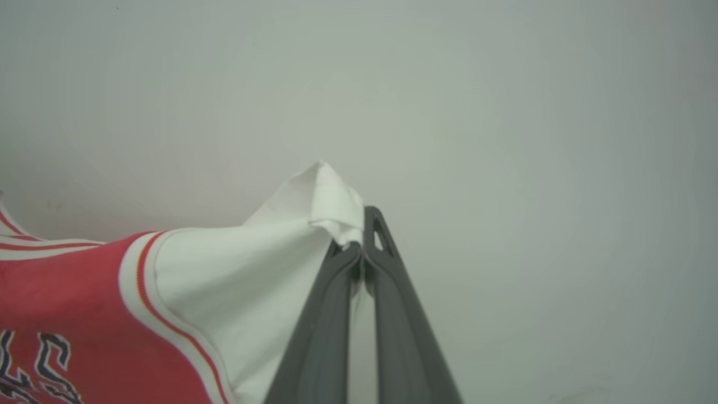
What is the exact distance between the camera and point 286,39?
0.260 m

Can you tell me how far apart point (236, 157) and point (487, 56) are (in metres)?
0.275

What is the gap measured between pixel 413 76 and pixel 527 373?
431mm

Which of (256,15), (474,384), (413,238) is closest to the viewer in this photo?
(256,15)

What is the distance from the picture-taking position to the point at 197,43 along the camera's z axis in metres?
0.258

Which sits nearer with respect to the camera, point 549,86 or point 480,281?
point 549,86

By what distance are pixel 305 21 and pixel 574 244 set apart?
39.8 centimetres

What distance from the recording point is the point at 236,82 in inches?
10.59

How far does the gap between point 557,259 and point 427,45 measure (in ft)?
0.983

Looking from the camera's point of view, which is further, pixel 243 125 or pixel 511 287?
pixel 511 287

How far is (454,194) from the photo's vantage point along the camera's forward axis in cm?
30.8

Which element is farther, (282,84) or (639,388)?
(639,388)

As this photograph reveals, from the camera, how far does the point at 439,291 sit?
343mm

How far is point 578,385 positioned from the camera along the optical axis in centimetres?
39.2

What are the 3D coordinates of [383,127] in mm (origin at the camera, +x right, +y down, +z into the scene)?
(27, -75, 286)

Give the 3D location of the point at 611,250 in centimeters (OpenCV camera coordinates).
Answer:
(32.4, 6.6, 33.6)

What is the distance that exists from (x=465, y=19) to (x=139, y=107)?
1.102 ft

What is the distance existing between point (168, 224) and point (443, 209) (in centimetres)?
31.4

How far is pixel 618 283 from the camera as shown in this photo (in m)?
0.346

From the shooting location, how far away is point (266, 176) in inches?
11.61

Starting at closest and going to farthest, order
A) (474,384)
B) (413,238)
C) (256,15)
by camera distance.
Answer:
1. (256,15)
2. (413,238)
3. (474,384)

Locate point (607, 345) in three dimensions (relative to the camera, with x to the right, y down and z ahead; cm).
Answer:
(36.5, 21.6, 37.9)

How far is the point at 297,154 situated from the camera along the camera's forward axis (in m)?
0.291
